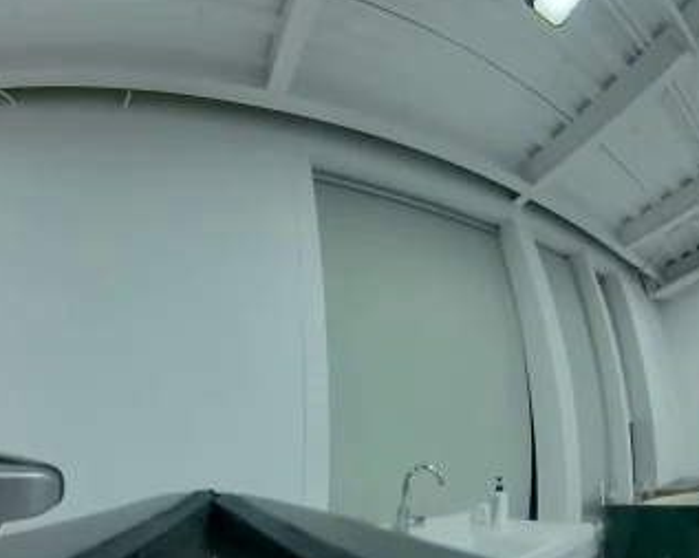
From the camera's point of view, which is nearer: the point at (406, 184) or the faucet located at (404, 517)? faucet located at (404, 517)
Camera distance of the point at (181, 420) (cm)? 86.8
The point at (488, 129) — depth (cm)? 211.2
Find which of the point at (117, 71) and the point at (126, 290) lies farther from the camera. point at (117, 71)
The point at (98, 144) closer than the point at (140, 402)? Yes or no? No
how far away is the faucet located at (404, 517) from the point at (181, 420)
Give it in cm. 83.7
